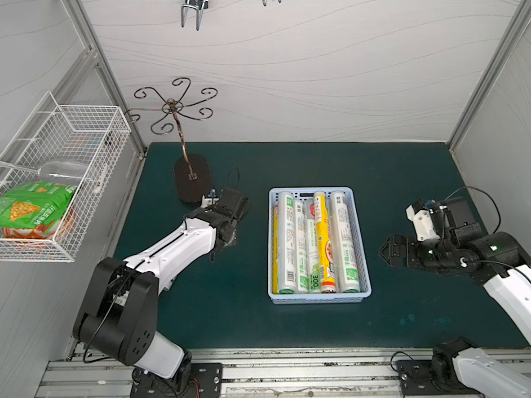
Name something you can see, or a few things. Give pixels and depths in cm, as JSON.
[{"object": "yellow wrap roll right of group", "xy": [275, 208], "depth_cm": 101.9}, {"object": "white green grape wrap roll", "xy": [302, 209], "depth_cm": 100.8}]
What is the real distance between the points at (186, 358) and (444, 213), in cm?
57.5
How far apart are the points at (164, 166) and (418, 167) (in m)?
0.899
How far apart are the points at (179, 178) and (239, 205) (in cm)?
45.4
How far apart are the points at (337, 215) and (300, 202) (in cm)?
13.6
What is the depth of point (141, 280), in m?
0.447
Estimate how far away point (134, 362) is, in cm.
44.7
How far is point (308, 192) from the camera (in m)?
1.010
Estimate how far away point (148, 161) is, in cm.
118.4
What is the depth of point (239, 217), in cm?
75.4
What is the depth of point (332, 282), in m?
0.830
